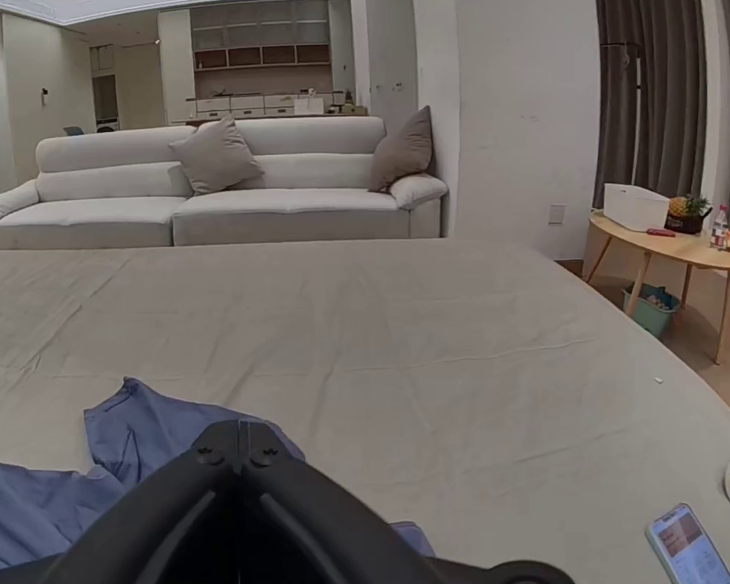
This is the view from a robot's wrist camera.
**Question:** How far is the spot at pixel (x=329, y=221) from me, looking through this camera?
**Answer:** Close to 195.5 cm.

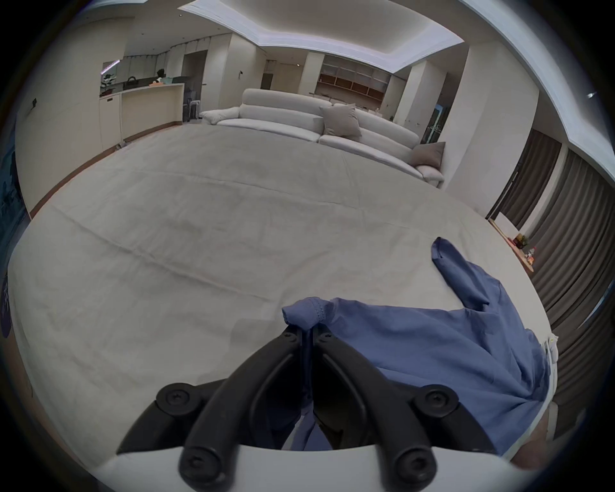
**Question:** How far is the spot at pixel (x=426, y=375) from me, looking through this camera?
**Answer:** Close to 11.5 cm.

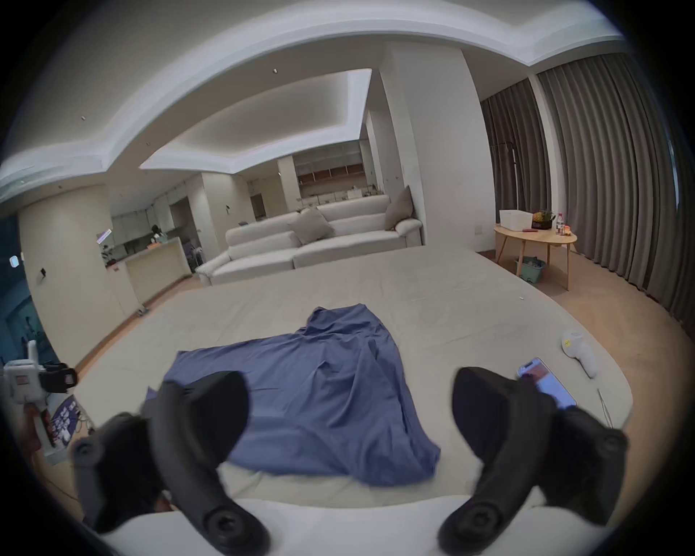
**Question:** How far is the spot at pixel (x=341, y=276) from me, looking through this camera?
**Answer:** Close to 90.6 cm.

